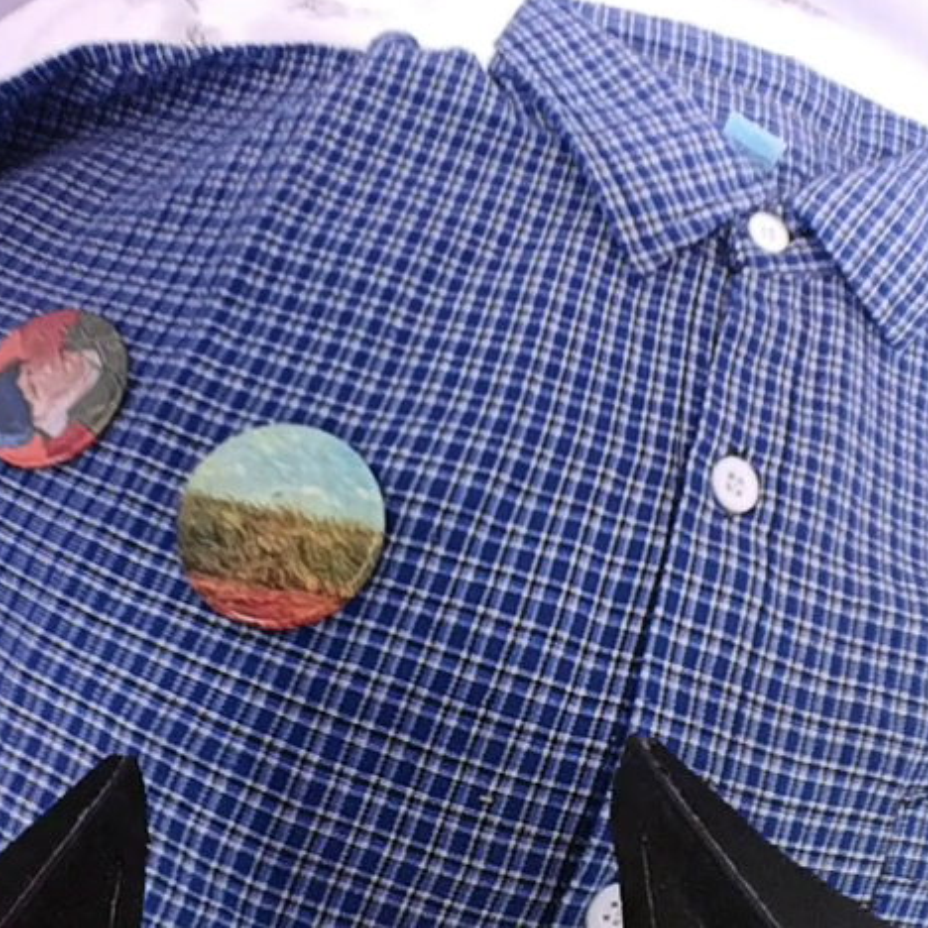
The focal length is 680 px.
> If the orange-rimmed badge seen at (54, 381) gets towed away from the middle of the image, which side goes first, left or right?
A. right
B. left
B
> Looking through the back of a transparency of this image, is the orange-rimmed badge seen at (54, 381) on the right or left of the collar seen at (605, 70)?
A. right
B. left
A
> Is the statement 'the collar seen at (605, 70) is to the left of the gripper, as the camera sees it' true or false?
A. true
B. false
B
